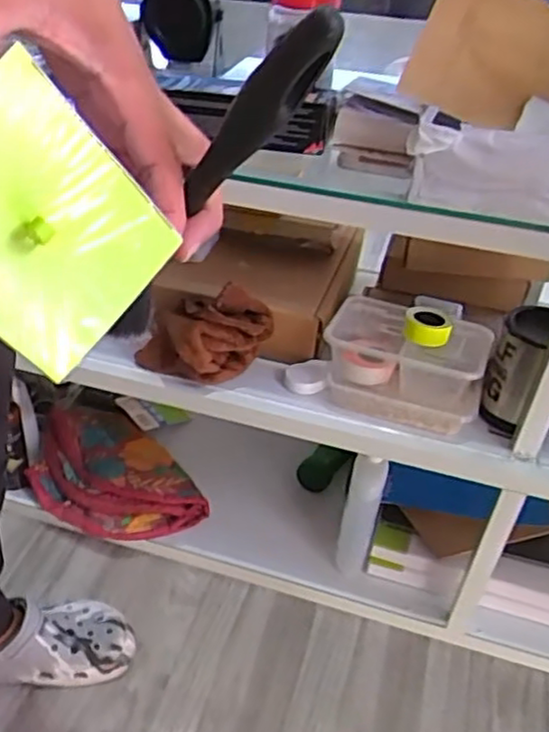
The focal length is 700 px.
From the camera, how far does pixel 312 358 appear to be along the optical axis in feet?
2.748

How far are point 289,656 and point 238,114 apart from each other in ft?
2.458

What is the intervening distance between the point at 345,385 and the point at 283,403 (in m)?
0.077

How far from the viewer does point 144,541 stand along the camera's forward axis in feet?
3.255

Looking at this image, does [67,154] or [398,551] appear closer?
[67,154]

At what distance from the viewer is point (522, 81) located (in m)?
0.615

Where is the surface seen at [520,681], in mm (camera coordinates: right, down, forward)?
(308, 398, 870)

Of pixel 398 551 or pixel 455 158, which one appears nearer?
pixel 455 158

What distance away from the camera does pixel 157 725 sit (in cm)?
78.5

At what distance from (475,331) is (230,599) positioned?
1.597 ft

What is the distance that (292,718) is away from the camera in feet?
2.671

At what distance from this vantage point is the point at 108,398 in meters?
1.161

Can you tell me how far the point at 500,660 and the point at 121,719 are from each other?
483 mm

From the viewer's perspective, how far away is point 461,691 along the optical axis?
85.9 centimetres

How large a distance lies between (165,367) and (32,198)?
0.550 metres

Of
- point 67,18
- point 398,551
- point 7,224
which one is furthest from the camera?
point 398,551

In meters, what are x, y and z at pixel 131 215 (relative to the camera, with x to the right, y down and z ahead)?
(-0.060, -0.062, 0.298)

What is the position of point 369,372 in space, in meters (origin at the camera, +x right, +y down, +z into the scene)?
(0.105, 0.010, 0.794)

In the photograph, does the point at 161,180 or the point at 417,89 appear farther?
the point at 417,89

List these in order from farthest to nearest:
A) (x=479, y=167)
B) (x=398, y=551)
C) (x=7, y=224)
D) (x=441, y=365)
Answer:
(x=398, y=551) → (x=441, y=365) → (x=479, y=167) → (x=7, y=224)

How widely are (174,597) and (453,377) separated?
487 millimetres

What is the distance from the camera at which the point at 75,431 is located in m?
1.068

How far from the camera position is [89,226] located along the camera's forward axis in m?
0.290
